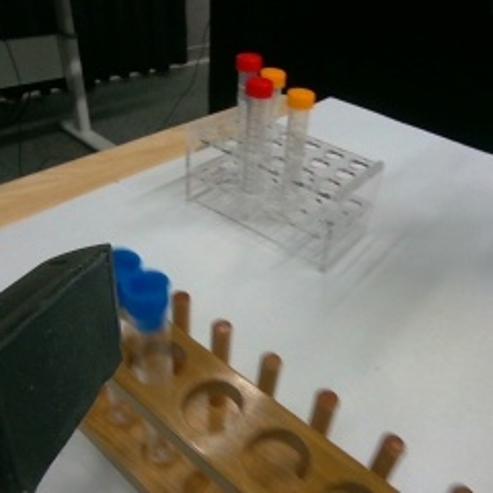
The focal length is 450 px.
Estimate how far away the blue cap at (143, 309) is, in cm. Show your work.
Actual size ≈ 2.2 cm
Opposite edges: (143, 270), (143, 331)
Size in the image = 331 - 270 = 61 px
Distance from the camera = focal length * actual size / size in the image = 450 * 2.2 / 61 = 16.2 cm
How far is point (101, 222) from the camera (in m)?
0.383
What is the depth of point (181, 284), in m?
0.336
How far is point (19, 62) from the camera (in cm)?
154.3
